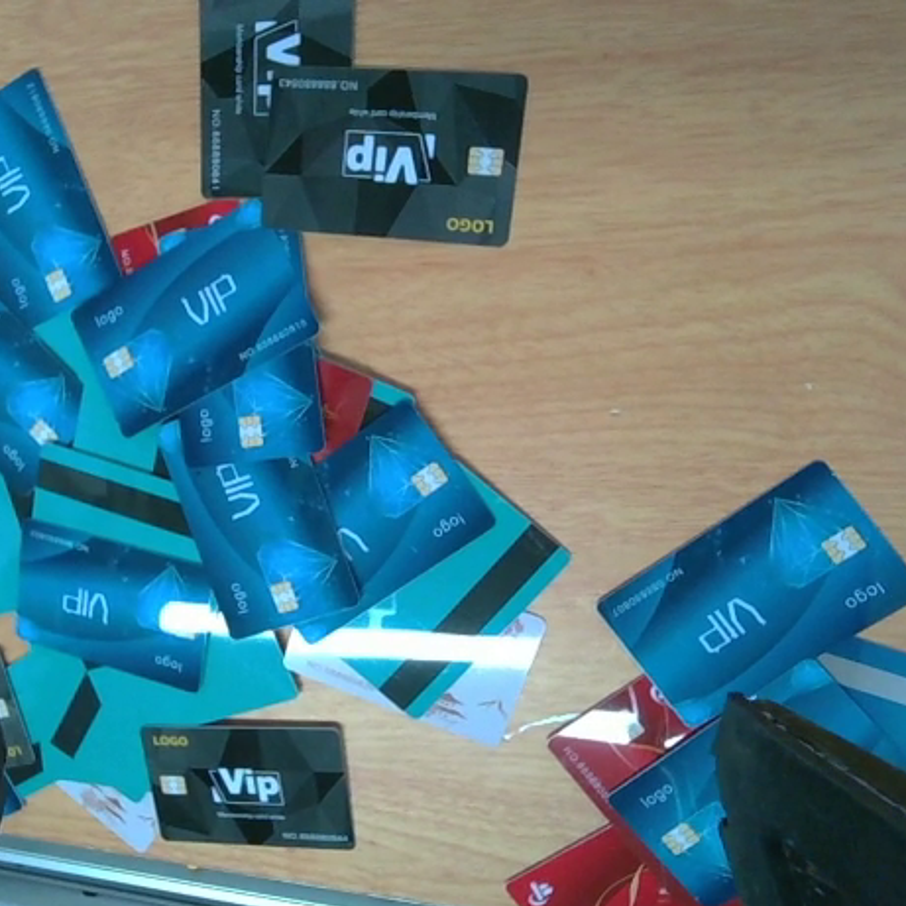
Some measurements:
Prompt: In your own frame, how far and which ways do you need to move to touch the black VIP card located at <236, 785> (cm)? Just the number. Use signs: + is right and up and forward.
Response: -4.9, -18.0, 15.3

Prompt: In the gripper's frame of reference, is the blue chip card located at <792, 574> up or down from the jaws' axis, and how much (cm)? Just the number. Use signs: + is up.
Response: -6.7

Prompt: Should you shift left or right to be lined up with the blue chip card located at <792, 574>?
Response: right

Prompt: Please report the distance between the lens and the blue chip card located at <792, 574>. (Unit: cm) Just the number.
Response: 24.7

